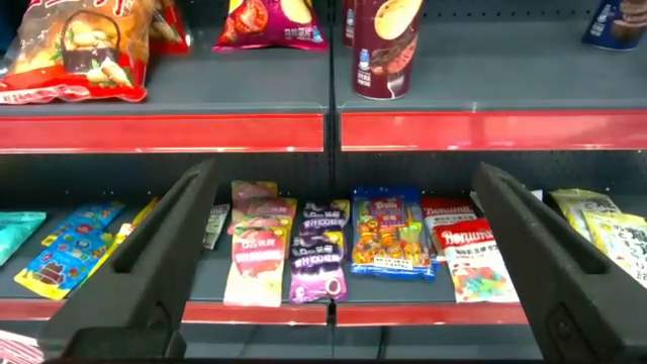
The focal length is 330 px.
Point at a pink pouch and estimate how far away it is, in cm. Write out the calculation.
Location: (266, 23)
Edge pixels: (224, 25), (318, 24)
Span in the image = √((318 − 224)² + (25 − 24)²) = 94 px
True span ≈ 13.5 cm
Distance = focal length × true span ÷ span in the image = 330 × 13.5 ÷ 94 = 47.4 cm
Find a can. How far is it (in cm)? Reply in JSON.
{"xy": [387, 18], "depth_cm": 30.0}
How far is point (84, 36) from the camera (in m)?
0.362
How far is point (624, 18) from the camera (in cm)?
43.5
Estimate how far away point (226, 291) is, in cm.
63.1
